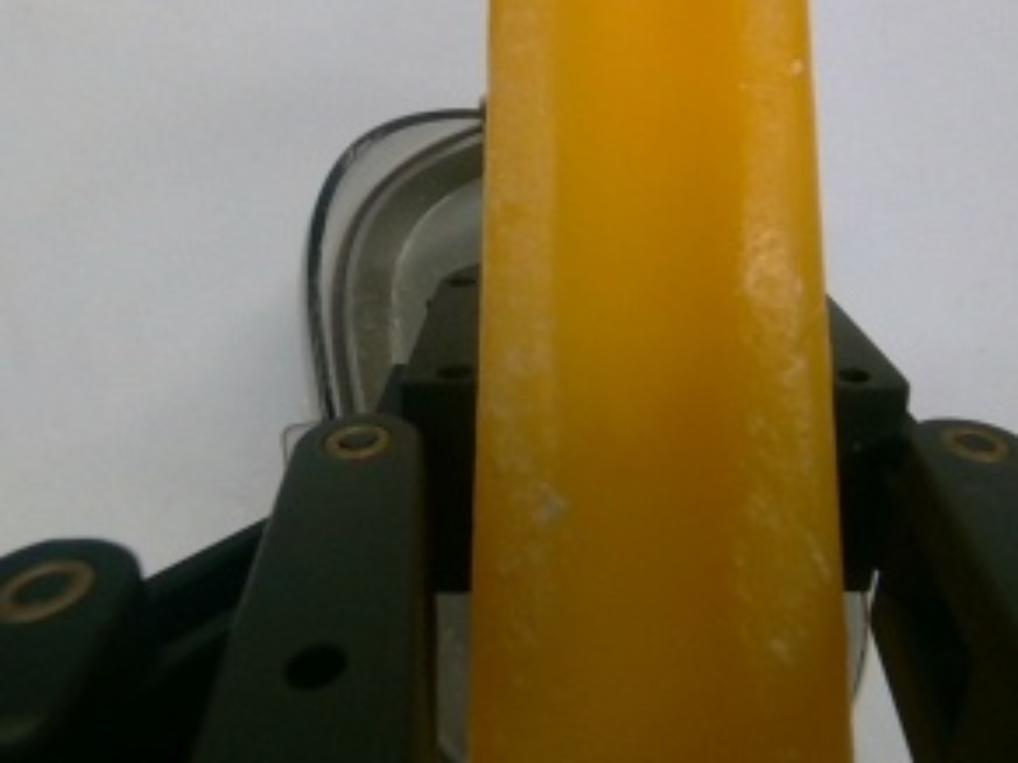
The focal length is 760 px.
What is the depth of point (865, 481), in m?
0.08
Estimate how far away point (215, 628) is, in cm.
7.0
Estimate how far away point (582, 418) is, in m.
0.07
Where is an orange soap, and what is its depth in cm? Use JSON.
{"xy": [659, 631], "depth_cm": 7.0}
